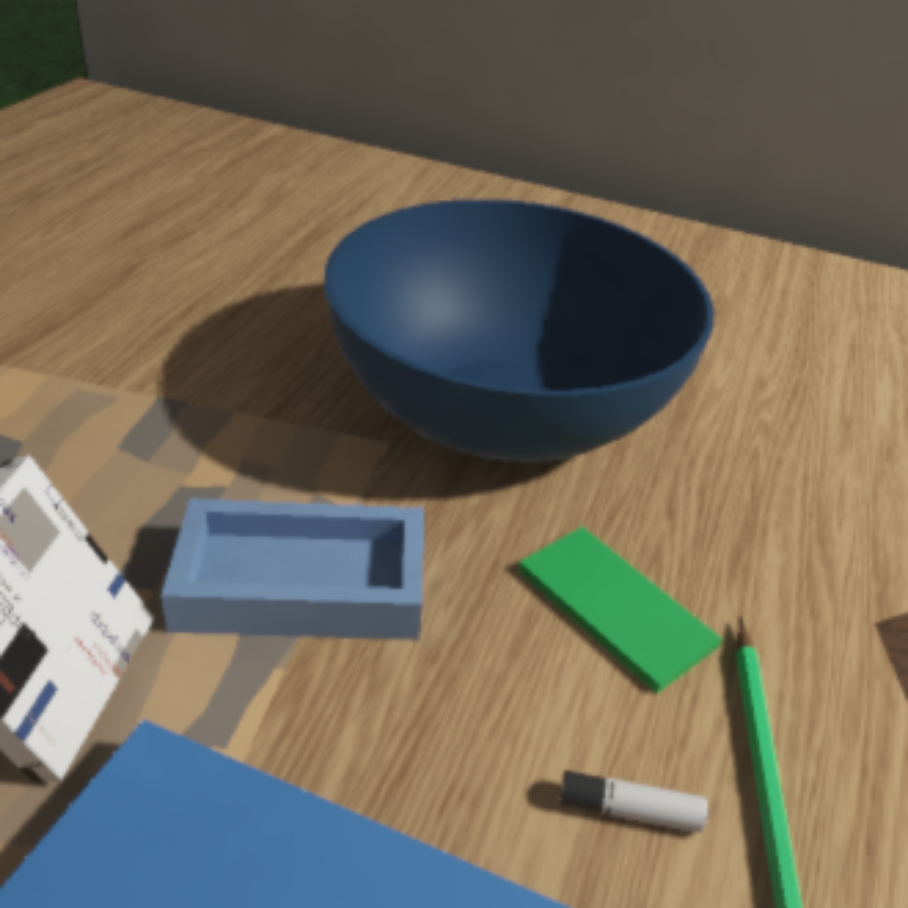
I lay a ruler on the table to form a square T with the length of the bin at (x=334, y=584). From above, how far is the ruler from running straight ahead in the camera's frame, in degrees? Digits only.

1

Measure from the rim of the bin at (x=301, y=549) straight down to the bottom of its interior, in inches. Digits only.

0.5

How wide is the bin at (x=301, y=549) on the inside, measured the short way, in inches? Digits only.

1.4

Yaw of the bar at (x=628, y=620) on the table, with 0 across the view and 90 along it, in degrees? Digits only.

51

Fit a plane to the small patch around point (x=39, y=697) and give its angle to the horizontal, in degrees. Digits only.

65

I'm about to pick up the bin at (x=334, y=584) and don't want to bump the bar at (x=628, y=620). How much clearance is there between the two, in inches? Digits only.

1.5

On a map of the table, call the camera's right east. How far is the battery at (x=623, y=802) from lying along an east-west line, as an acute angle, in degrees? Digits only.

11

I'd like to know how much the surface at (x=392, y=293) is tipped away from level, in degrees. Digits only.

59

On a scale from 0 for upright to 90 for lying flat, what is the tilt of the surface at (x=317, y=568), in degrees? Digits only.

90

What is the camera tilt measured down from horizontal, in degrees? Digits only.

39

